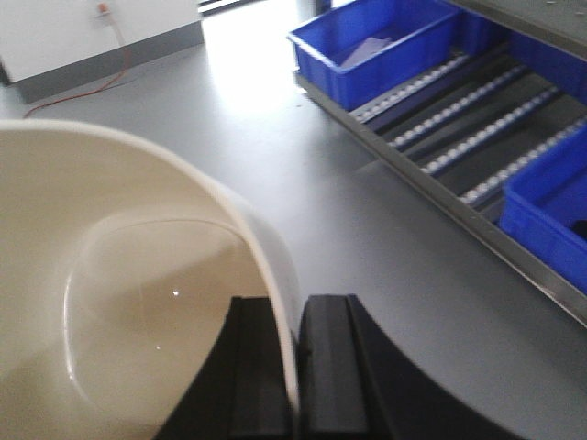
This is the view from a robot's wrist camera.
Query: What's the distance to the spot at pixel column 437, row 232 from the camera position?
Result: Roughly 1.38 m from the viewpoint.
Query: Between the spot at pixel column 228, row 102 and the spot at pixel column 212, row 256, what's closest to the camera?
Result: Going with the spot at pixel column 212, row 256.
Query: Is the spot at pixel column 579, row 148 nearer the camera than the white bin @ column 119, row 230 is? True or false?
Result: False.
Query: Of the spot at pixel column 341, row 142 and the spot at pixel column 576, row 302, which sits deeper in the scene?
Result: The spot at pixel column 341, row 142, by depth.
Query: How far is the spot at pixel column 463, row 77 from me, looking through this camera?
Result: Roughly 1.67 m.
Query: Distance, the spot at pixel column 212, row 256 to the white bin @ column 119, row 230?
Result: Somewhere around 0.04 m.
